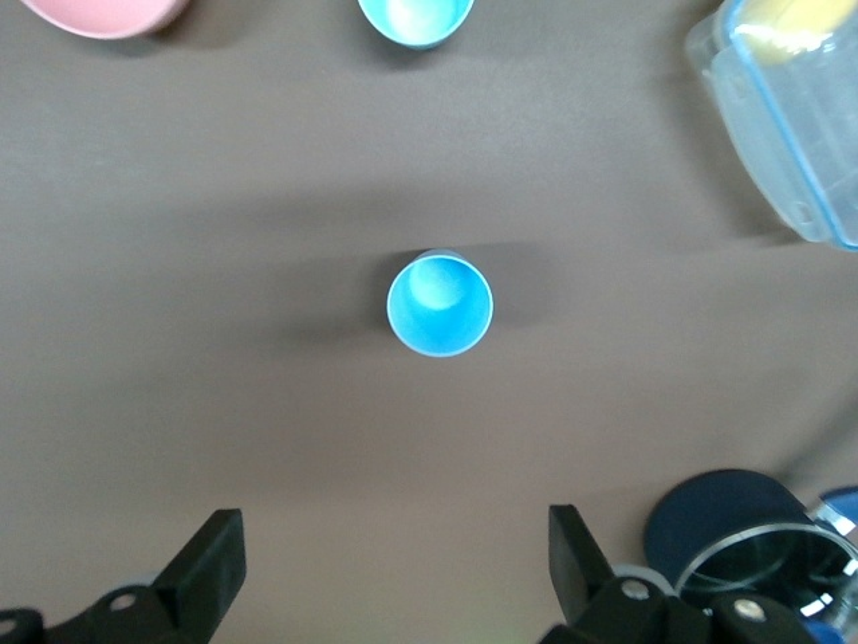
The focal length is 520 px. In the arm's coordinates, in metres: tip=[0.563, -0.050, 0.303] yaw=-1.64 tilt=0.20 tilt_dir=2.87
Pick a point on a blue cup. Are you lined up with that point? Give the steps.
Blue cup: pixel (439, 298)
Going straight down, the gripper lands at: (430, 284)
Offset right in the image: about 0.008 m
Offset up in the image: about -0.012 m
Image right, in the arm's axes = (cos(yaw), sin(yaw)) = (cos(-1.64), sin(-1.64)) = (-0.069, -0.998)
Image up, in the arm's axes = (-sin(yaw), cos(yaw)) = (0.998, -0.069)
Move = offset right * image right + offset up * image up = 0.008 * (-0.069, -0.998) + (-0.012) * (0.998, -0.069) = (-0.013, -0.007) m
Target = tip + move = (0.563, -0.050) + (-0.013, -0.007) = (0.550, -0.057) m
Length of the move = sqrt((-0.013)^2 + (-0.007)^2) = 0.015 m
Lined up (within 0.02 m)? 0.015 < 0.02, so yes
